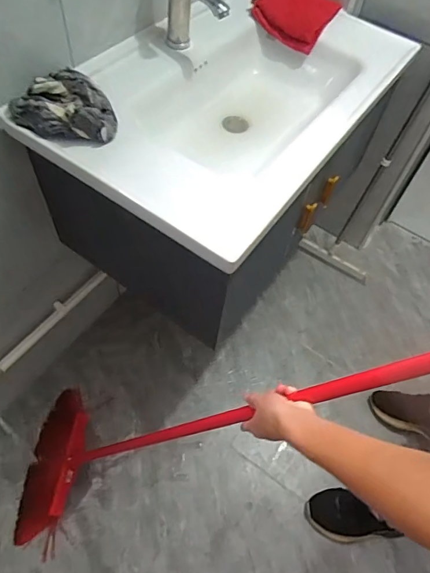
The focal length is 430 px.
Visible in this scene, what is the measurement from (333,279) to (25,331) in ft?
3.281

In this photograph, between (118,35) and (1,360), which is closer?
(118,35)

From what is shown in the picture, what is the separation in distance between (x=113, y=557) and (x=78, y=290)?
655mm

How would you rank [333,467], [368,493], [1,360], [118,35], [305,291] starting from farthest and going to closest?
[305,291]
[1,360]
[118,35]
[333,467]
[368,493]

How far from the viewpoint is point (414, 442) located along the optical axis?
4.080 ft

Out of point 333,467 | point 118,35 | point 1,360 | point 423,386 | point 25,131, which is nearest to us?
point 333,467

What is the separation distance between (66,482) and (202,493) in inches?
13.58

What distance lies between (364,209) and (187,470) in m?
0.961

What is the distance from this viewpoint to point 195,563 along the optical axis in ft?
3.666

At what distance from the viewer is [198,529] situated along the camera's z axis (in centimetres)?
115.0

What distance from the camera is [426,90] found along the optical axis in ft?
3.502

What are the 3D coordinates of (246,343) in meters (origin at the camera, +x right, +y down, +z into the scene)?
(0.103, 0.182, 1.423)

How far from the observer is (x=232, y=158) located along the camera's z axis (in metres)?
0.862

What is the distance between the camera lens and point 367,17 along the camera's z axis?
101.9 centimetres

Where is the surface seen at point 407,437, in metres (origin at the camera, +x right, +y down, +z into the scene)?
(0.554, 0.433, 1.256)

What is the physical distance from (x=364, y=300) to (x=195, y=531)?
0.885 m

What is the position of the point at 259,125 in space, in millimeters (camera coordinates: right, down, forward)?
(100, -359, 946)

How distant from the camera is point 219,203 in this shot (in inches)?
32.89

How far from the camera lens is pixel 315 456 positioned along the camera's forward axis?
458mm

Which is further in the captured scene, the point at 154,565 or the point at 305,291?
the point at 305,291

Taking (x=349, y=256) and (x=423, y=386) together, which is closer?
(x=423, y=386)

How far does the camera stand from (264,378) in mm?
1376

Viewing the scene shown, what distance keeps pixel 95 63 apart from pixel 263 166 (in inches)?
14.44
